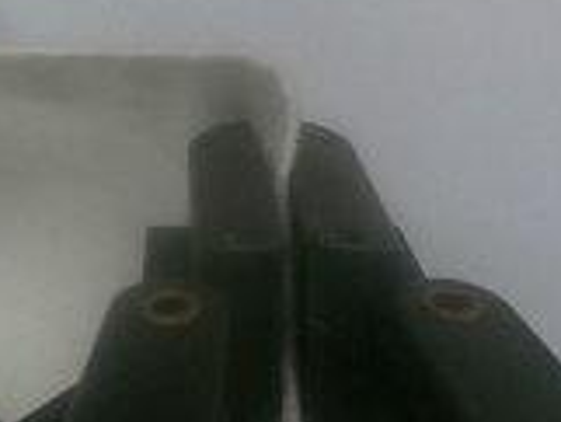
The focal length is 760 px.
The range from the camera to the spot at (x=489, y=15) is 263 mm.
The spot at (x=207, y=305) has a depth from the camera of 73 mm.
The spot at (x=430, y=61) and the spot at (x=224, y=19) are 71 mm apart.
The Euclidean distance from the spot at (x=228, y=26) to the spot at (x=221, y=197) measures 178 mm.
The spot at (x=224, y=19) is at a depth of 259 mm.
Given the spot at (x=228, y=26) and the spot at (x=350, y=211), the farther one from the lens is the spot at (x=228, y=26).
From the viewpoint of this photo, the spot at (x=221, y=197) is 91 mm away.
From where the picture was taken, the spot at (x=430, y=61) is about 253 mm away.
